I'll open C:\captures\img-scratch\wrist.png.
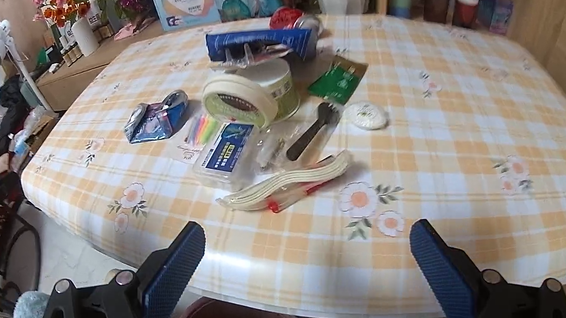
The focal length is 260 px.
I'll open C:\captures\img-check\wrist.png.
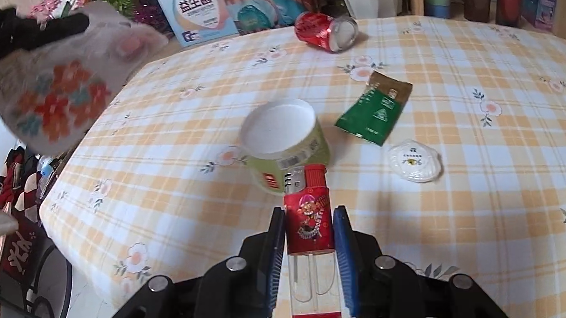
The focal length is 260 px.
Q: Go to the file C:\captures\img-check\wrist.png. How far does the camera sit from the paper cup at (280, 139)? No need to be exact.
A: The paper cup at (280, 139) lies at roughly 216 millimeters from the camera.
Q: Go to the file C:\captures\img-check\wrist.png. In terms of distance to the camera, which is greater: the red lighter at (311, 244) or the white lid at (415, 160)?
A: Seen from the camera, of the red lighter at (311, 244) and the white lid at (415, 160) the further one is the white lid.
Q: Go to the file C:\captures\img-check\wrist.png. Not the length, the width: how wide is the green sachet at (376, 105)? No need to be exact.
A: A gripper closing on the green sachet at (376, 105) needs an opening of about 49 millimeters.
